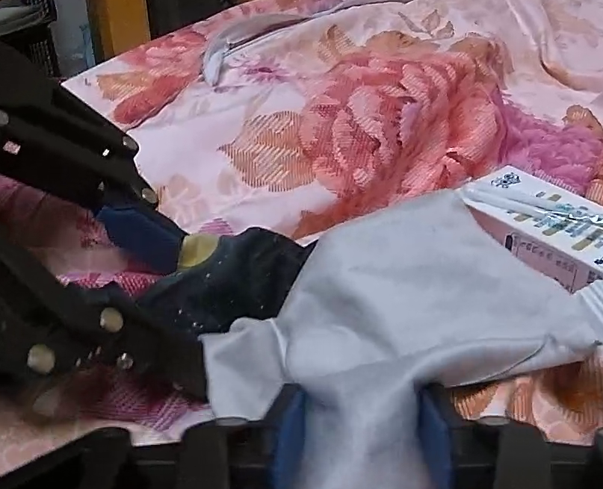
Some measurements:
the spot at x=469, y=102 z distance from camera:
30.4 cm
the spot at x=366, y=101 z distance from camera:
26.4 cm
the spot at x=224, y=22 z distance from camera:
34.2 cm
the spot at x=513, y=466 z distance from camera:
7.8 cm
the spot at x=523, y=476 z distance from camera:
7.4 cm
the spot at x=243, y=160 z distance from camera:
24.2 cm
